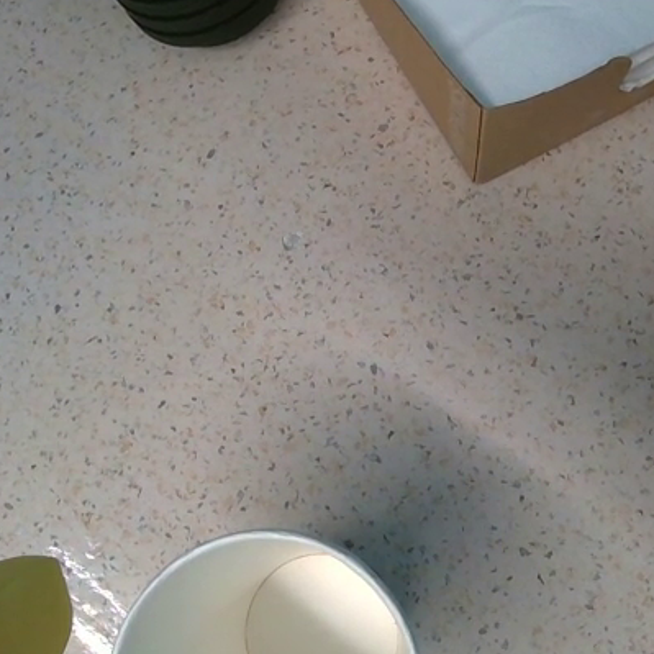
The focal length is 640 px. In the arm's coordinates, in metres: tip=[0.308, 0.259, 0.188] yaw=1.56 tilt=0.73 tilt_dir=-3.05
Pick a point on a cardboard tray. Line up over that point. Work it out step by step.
Cardboard tray: pixel (492, 141)
Spot straight below the gripper: (421, 547)
Gap right in the picture ≈ 0.035 m
Gap up in the picture ≈ 0.158 m
Picture right, in the arm's axes = (cos(yaw), sin(yaw)) = (cos(1.56), sin(1.56)) = (0.011, 1.000)
Picture up, in the arm's axes = (-sin(yaw), cos(yaw)) = (-1.000, 0.011)
Move = gap right × picture right + gap up × picture up = 0.035 × (0.011, 1.000) + 0.158 × (-1.000, 0.011) = (-0.158, 0.037) m
New position = tip + move = (0.308, 0.259) + (-0.158, 0.037) = (0.150, 0.296) m
Distance to move = √((-0.158)² + 0.037²) = 0.162 m
Lined up before moving (within 0.02 m)? 0.162 ≥ 0.02, so no
